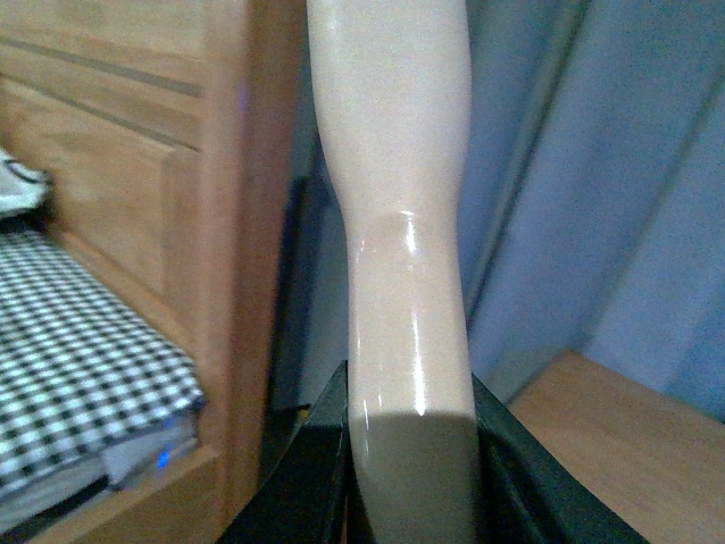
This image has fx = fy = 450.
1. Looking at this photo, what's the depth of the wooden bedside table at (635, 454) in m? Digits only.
0.531
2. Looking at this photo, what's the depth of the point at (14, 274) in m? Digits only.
0.618
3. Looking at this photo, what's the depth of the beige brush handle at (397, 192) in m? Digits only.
0.089
